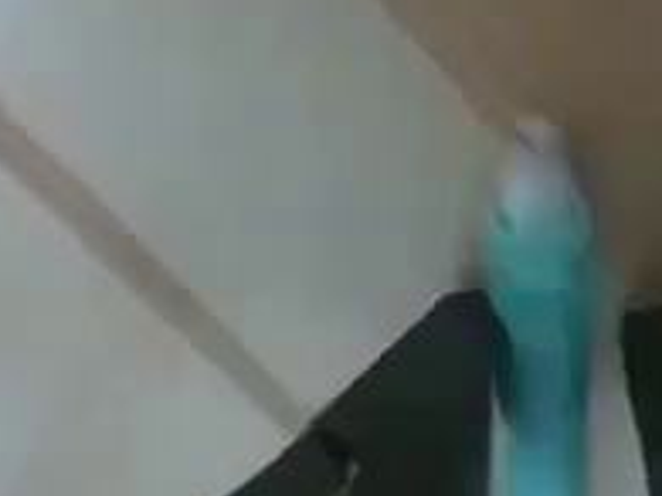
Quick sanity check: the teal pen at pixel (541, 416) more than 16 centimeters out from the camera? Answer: No
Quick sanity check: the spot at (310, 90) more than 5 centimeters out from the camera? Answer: Yes
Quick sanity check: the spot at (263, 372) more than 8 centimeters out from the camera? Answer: Yes
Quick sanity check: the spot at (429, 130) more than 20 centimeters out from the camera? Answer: No
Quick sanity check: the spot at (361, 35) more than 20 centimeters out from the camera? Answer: No
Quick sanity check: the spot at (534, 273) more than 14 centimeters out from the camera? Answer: No
